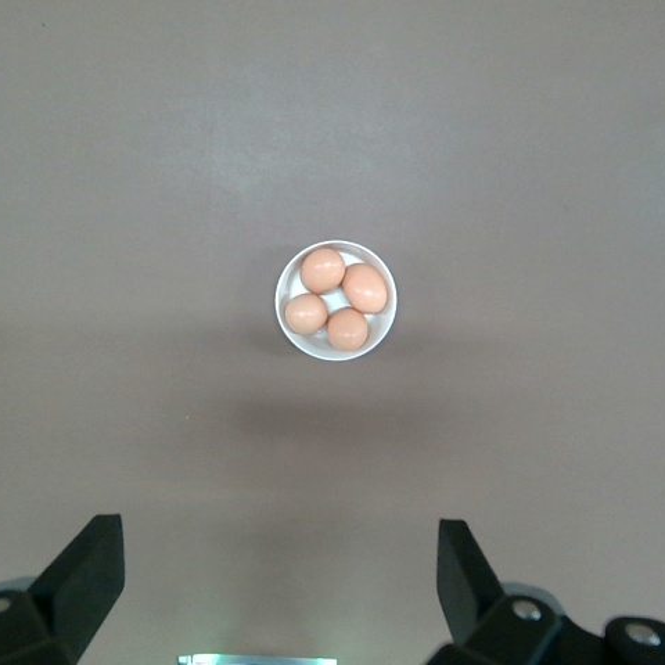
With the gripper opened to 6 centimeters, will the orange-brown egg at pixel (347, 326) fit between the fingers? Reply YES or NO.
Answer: YES.
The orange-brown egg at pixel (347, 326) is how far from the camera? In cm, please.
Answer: 53.7 centimeters.
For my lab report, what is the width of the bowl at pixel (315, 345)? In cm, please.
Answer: 12.6 centimeters.
